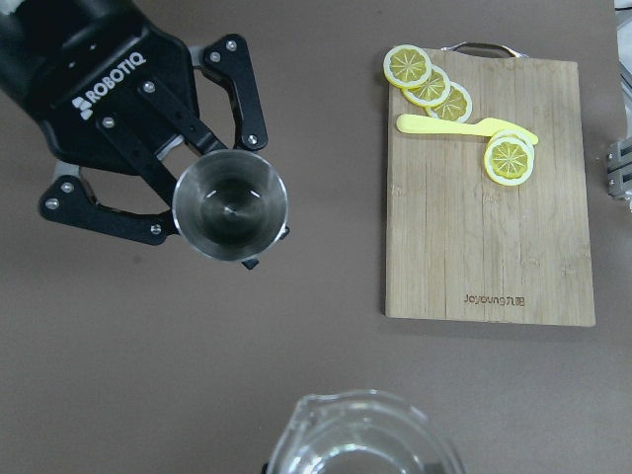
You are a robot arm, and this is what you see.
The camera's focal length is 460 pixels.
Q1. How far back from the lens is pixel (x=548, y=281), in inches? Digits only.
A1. 20

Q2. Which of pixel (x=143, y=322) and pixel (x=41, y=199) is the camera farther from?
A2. pixel (x=143, y=322)

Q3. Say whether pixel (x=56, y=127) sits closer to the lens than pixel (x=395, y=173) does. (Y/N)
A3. Y.

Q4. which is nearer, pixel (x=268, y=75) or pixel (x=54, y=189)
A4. pixel (x=54, y=189)

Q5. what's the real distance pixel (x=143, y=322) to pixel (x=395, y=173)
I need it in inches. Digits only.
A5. 13

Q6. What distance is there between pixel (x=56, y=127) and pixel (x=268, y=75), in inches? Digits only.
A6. 14

